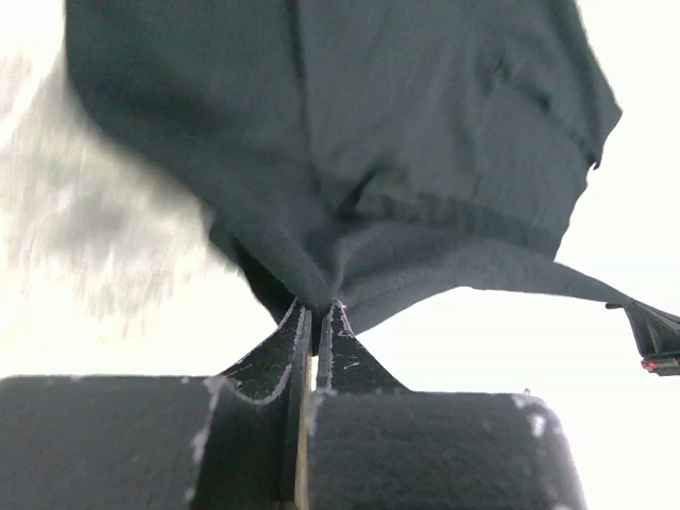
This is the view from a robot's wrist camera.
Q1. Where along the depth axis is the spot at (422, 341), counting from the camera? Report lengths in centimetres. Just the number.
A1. 44.9

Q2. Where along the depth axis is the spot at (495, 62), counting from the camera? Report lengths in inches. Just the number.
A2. 13.8

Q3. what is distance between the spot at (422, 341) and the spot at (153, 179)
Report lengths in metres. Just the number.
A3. 0.334

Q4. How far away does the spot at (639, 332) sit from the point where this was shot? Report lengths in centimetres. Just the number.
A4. 56.0

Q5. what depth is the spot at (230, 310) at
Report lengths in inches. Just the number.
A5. 10.0

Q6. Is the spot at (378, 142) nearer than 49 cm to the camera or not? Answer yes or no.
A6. Yes.

